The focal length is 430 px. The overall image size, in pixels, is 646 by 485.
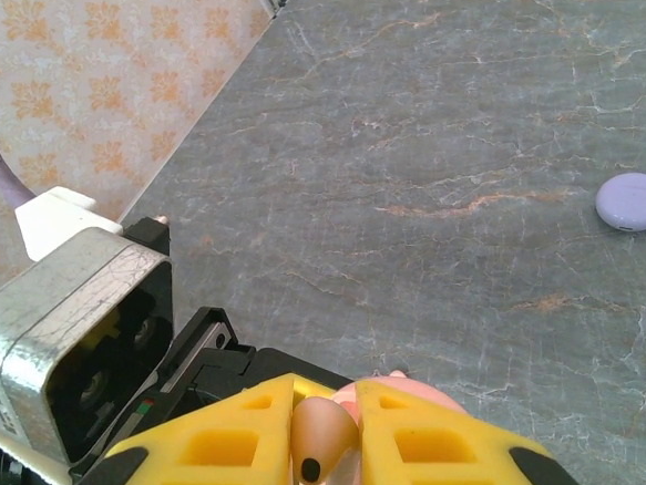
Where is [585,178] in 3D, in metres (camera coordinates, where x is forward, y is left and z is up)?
(0.376, -0.231, 0.056)

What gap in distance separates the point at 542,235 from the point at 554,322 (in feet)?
0.254

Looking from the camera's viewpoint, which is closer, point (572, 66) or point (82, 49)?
point (572, 66)

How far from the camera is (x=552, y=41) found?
458mm

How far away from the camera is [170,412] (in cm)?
13.4

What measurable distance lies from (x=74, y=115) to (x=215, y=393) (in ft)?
2.000

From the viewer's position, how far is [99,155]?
0.652 meters

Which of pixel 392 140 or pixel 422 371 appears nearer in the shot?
pixel 422 371

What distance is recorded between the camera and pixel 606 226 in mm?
351

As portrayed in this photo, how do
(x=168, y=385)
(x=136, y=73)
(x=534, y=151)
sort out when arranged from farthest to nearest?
(x=136, y=73)
(x=534, y=151)
(x=168, y=385)

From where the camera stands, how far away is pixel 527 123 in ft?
1.392

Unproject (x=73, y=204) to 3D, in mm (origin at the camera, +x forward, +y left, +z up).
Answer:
(129, 74, 11)

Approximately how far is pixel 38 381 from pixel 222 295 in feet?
1.354

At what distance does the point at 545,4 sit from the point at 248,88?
0.404m

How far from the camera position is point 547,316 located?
34.0 cm

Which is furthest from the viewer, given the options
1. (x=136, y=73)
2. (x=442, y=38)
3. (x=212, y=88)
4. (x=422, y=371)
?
(x=212, y=88)

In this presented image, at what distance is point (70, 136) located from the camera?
2.011 ft

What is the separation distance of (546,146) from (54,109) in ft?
2.008

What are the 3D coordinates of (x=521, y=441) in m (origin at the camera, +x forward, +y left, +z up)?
(0.065, -0.030, -0.030)

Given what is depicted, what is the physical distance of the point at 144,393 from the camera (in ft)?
0.476

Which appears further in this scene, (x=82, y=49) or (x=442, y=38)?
(x=82, y=49)

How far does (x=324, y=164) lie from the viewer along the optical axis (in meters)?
0.514

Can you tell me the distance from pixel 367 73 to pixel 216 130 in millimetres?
234
